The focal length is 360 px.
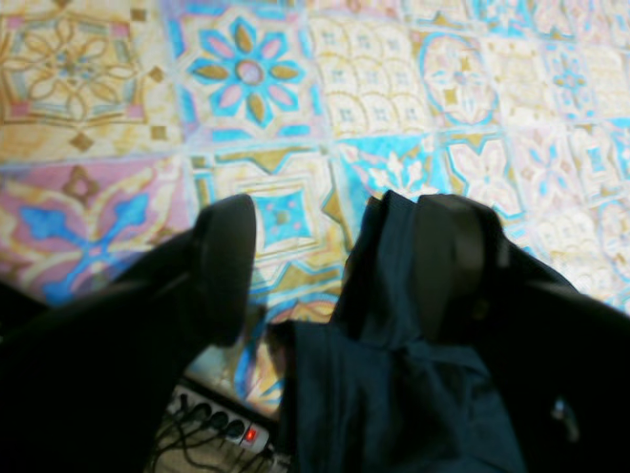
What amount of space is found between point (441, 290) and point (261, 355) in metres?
0.125

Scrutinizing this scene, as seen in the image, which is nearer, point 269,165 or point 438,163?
point 269,165

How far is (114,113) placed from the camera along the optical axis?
0.601 ft

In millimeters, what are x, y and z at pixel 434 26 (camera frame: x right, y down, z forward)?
(102, -178, 295)

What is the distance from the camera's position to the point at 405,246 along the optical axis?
0.208 meters

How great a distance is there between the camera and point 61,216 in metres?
0.165

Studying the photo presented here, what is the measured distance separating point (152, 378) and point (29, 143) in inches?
5.96

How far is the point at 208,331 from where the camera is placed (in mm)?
85

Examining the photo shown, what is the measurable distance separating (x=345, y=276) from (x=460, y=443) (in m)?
0.104

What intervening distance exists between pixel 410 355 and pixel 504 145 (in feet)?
0.702

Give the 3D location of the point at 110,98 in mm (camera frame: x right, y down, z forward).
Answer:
(-100, -68, 184)

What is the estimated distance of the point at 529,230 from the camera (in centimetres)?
28.9

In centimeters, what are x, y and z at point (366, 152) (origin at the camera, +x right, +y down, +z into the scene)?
(3.5, -5.7, 23.8)

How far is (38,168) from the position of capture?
0.167 metres

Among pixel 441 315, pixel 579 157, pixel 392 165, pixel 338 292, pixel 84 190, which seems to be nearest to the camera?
pixel 441 315

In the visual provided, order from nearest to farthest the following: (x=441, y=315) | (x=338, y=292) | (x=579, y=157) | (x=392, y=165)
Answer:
(x=441, y=315) → (x=338, y=292) → (x=392, y=165) → (x=579, y=157)

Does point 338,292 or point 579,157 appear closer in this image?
point 338,292

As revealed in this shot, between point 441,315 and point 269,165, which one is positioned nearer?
point 441,315

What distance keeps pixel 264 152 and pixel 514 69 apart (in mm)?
277

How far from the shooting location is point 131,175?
18.0 centimetres

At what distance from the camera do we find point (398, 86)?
263 mm

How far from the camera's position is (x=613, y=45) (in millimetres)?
429

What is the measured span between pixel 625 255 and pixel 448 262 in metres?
0.394
